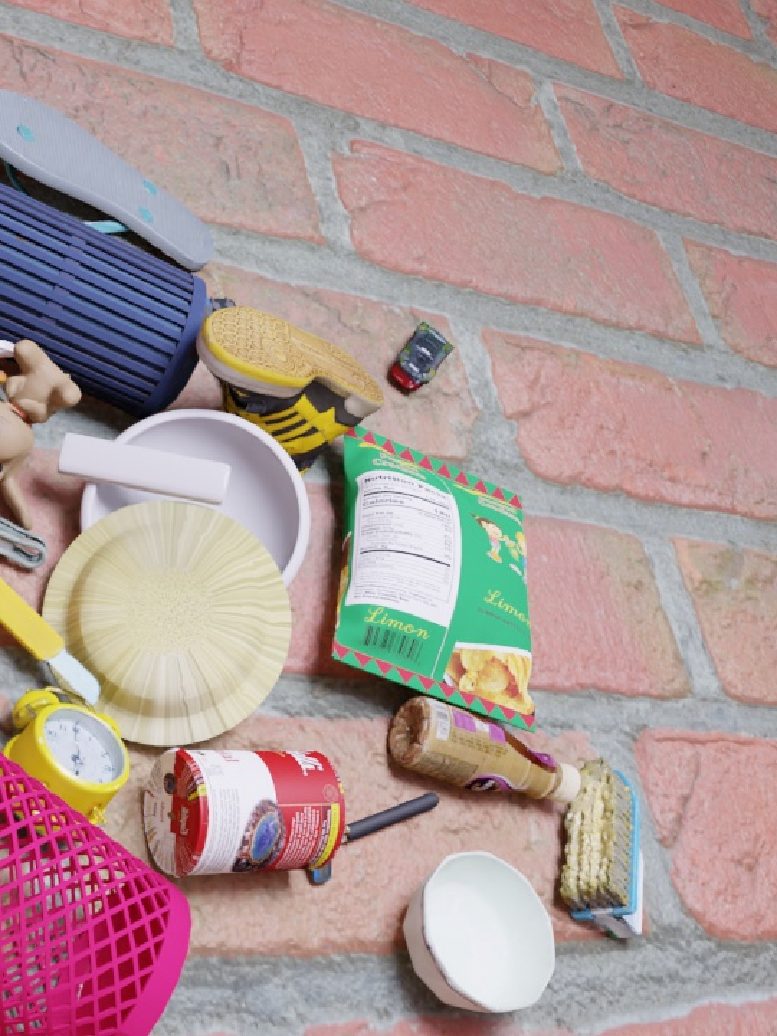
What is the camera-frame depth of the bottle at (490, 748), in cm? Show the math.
Edge pixels: (389, 725), (579, 789)
True size across the line of sight ≈ 16.4 cm
Size in the image = √((579 - 389)² + (789 - 725)²) = 200 px
Focal length ≈ 1320 px
Depth = focal length · true size / size in the image = 1320 · 16.4 / 200 = 108.2 cm
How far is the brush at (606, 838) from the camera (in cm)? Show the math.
Edge pixels: (601, 758), (605, 931)
True size across the line of sight ≈ 14.4 cm
Size in the image = √((605 - 601)² + (931 - 758)²) = 173 px
Depth = focal length · true size / size in the image = 1320 · 14.4 / 173 = 109.9 cm
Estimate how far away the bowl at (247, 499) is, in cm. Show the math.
Edge pixels: (84, 486), (309, 541)
True size across the line of sight ≈ 18.2 cm
Size in the image = √((309 - 84)² + (541 - 486)²) = 232 px
Depth = focal length · true size / size in the image = 1320 · 18.2 / 232 = 103.6 cm
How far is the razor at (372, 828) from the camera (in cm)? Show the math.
Edge pixels: (308, 880), (435, 792)
True size across the line of sight ≈ 12.0 cm
Size in the image = √((435 - 308)² + (880 - 792)²) = 155 px
Depth = focal length · true size / size in the image = 1320 · 12.0 / 155 = 102.2 cm
